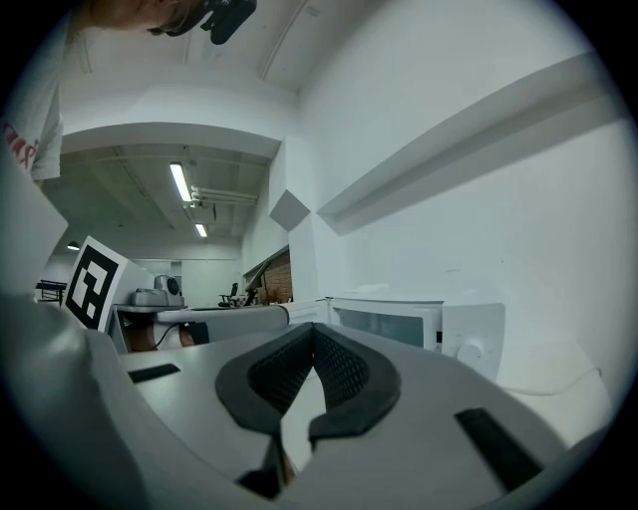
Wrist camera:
**What's the range from the camera to the spot at <433, 331>?**
21.5 cm

**Give me the range from the camera to the microwave near <399, 322>.**
51.6 cm

**Which sits in front relative to the camera, the spot at <409, 202> or the spot at <275, 267>?**
the spot at <409, 202>

**How much further from the camera does the spot at <258, 198> appear to be than the spot at <341, 257>?**
189.5 cm

**Tell me the distance from the viewpoint to the spot at <229, 247>.**
476.5 cm

**Please tell me the depth of the spot at <340, 176> as seen from the camera.**
70.3 cm

**Find the distance between the spot at <275, 267> and the microwave near <399, 322>.**
185.8 cm

